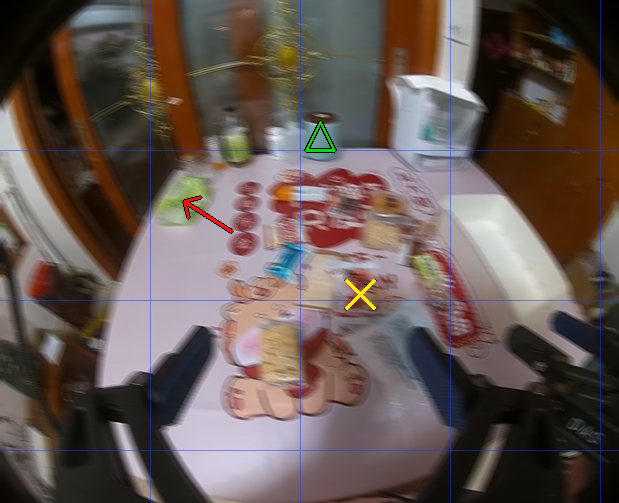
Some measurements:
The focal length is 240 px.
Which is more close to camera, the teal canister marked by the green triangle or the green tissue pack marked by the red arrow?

the green tissue pack

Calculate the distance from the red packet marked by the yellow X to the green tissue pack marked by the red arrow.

18.4in

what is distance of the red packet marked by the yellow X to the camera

13.7in

